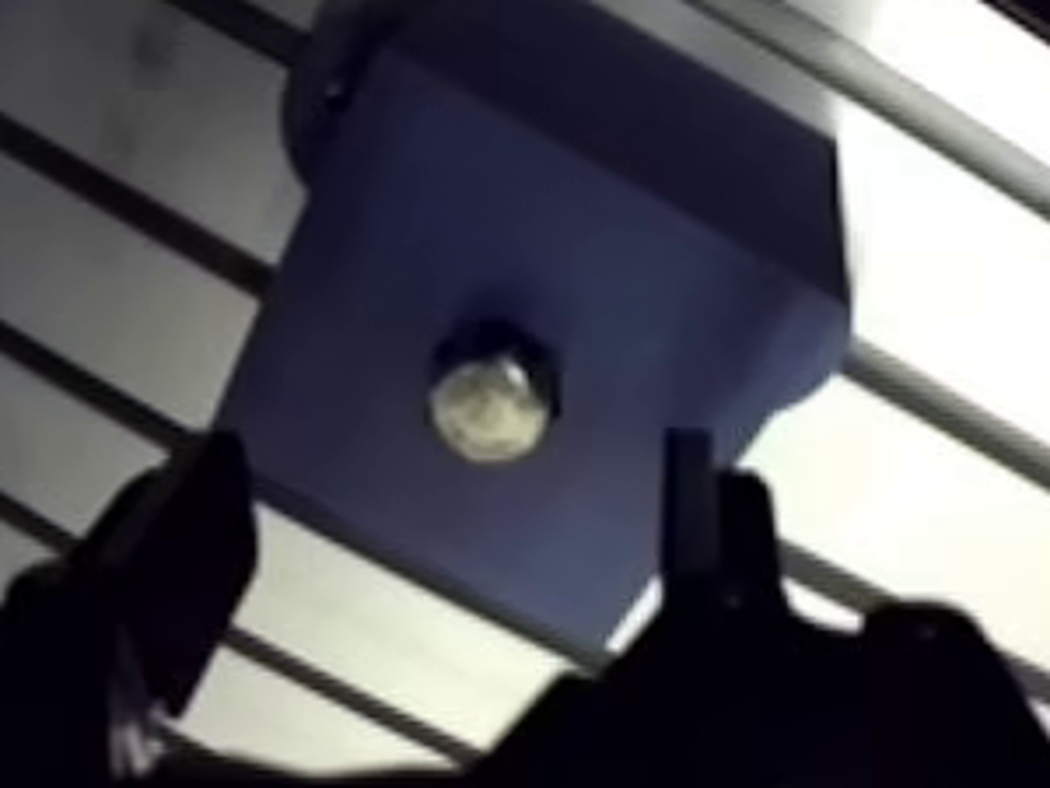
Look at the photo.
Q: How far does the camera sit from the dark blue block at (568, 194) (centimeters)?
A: Around 18.4 cm
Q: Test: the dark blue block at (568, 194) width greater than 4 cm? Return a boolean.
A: True
